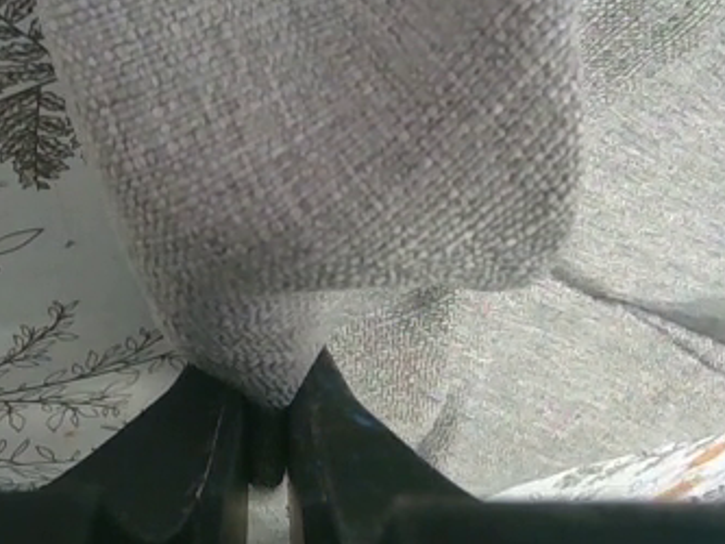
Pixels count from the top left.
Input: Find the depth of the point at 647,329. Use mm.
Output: ~237 mm
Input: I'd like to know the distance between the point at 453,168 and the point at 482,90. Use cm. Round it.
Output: ~1 cm
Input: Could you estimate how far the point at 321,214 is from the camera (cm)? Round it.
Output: ~10 cm
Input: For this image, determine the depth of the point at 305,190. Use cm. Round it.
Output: ~10 cm
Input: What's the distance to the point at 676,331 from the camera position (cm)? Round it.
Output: ~25 cm
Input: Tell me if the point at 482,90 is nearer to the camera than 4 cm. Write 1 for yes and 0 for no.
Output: 0
